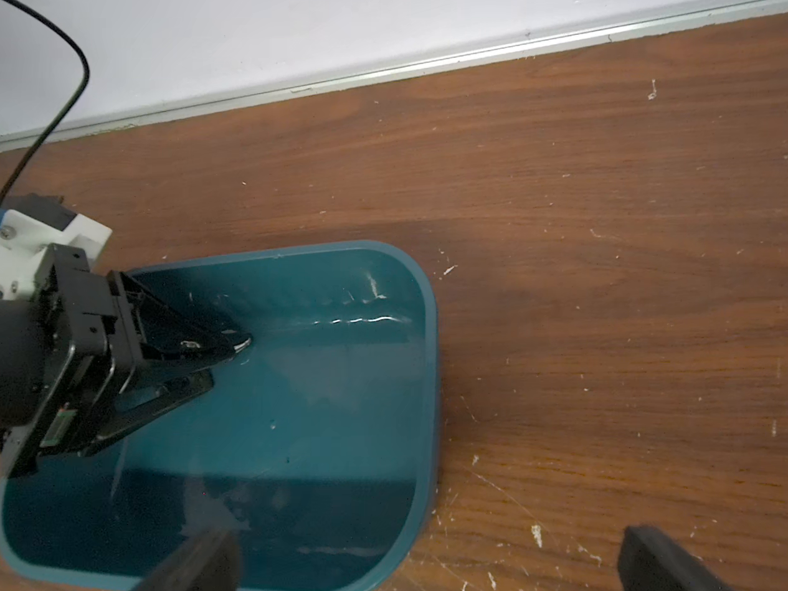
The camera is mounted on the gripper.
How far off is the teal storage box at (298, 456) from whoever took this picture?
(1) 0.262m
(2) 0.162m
(1) 0.262m
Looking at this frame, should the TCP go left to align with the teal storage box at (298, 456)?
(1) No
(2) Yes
(2) Yes
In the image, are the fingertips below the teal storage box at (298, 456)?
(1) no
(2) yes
(2) yes
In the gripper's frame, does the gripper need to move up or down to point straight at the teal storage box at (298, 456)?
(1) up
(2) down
(2) down
